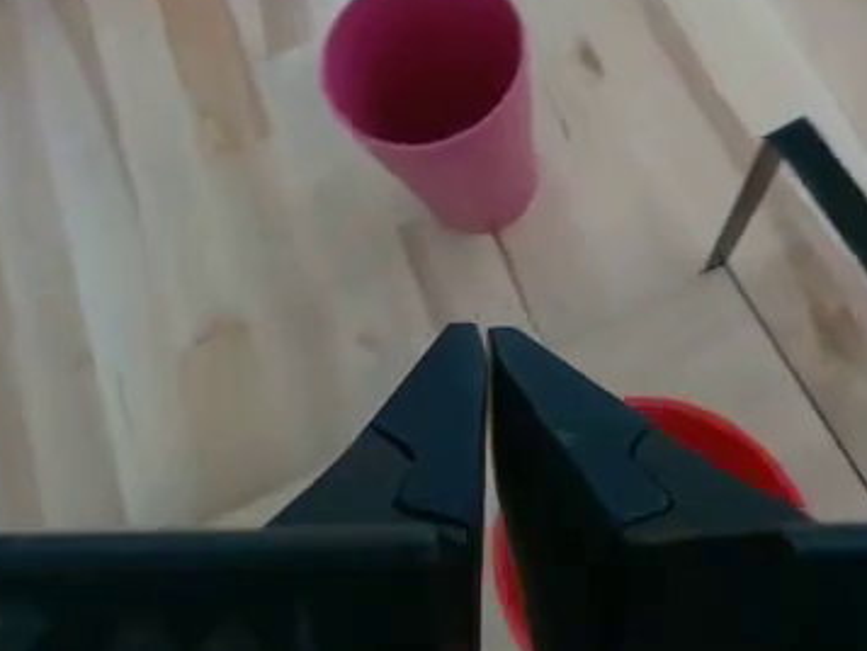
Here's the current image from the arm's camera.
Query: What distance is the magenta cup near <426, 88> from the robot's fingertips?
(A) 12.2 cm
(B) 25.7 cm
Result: (B)
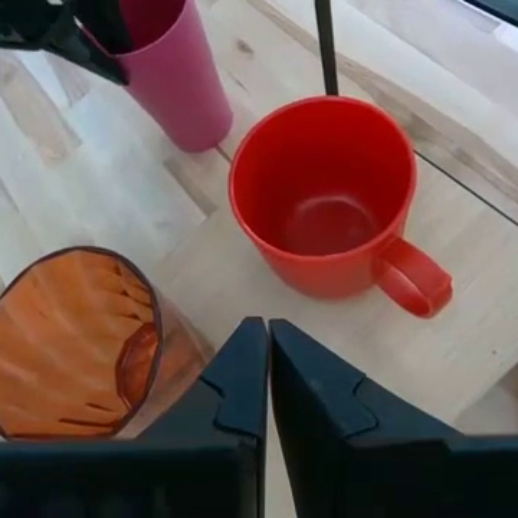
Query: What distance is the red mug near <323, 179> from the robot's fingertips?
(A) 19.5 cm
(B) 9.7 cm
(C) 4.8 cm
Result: (A)
